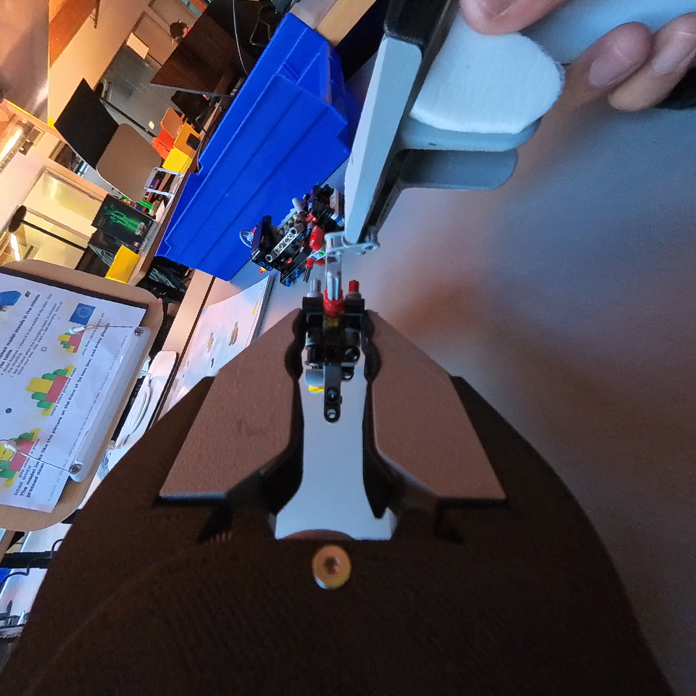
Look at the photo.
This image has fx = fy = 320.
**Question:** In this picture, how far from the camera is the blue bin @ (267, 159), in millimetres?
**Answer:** ~334mm

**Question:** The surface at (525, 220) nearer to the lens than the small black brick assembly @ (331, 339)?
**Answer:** no

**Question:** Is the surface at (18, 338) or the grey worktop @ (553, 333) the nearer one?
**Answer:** the grey worktop @ (553, 333)

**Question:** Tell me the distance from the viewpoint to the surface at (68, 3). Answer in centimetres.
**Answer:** ~450.4cm

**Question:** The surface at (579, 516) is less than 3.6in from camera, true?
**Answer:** yes

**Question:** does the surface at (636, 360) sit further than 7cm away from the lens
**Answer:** yes

